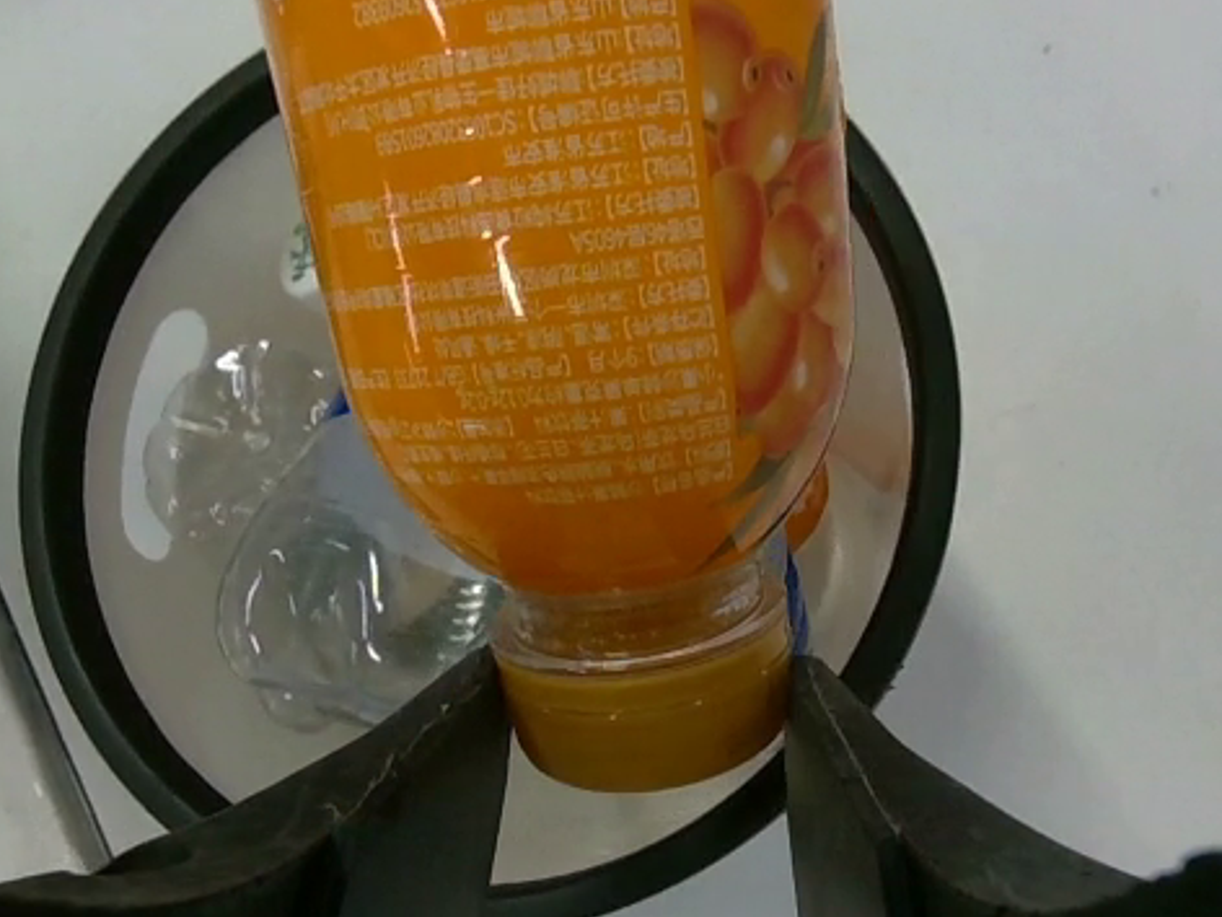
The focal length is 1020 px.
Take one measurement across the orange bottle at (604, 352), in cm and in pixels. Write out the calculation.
Actual span ≈ 5.3 cm
Endpoints: (343, 367), (849, 339)
Span in the image = √((849 − 343)² + (367 − 339)²) = 507 px
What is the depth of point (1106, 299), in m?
0.424
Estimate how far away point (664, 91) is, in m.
0.089
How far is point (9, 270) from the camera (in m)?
0.520
